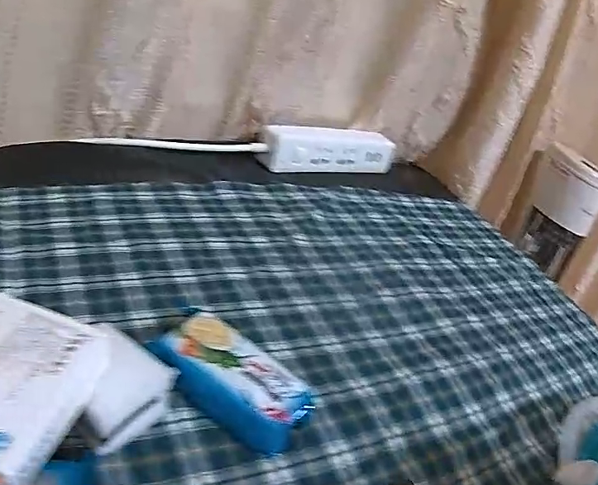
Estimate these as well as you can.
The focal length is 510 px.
distance from the surface at x=326, y=218 to the surface at x=369, y=424 = 9.6 inches
more distant: the surface at x=490, y=69 or the surface at x=369, y=424 = the surface at x=490, y=69
which farther the surface at x=268, y=109 or the surface at x=213, y=14 = the surface at x=268, y=109
measured depth of the surface at x=159, y=283 = 12.8 inches
z offset the surface at x=318, y=153 from the surface at x=326, y=218 = 3.4 inches
the surface at x=213, y=14 to the surface at x=318, y=153 straight line = 7.6 inches
